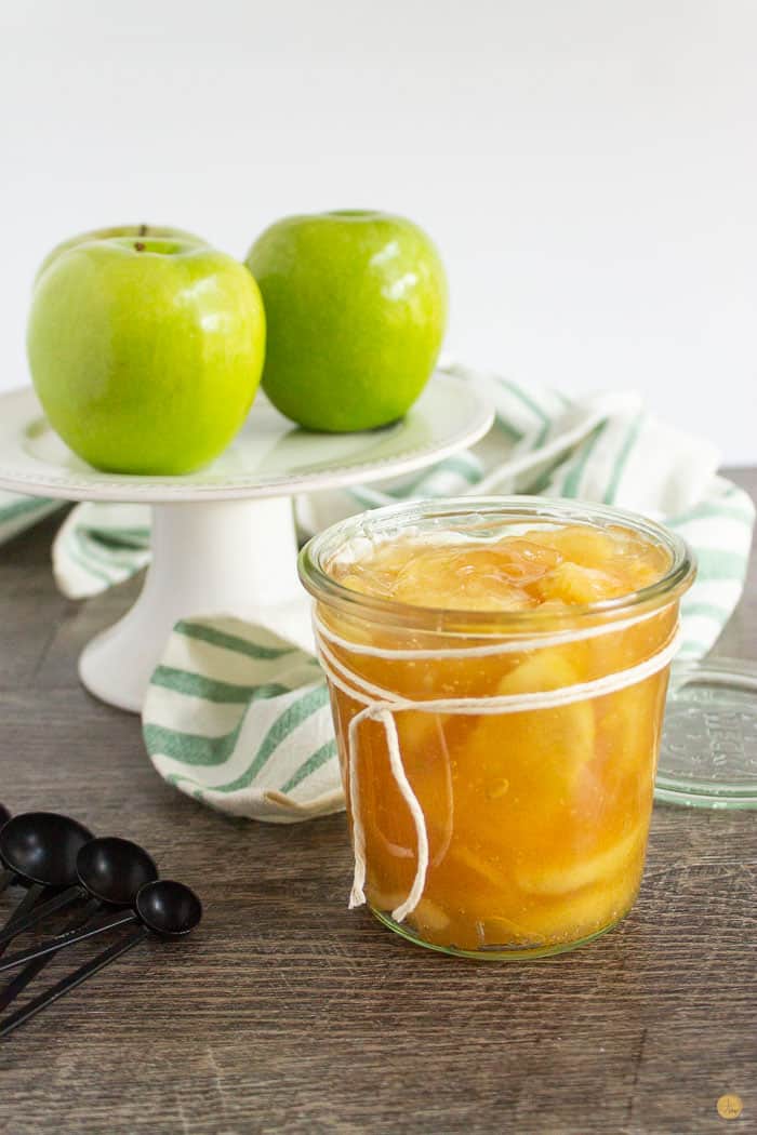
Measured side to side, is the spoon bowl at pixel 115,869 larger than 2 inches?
nope
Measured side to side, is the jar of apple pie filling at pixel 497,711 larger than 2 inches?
yep
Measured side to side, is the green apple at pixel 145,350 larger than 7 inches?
nope
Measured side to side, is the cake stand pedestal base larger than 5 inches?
nope
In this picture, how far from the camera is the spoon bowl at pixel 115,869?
Estimated at 22.4 inches.
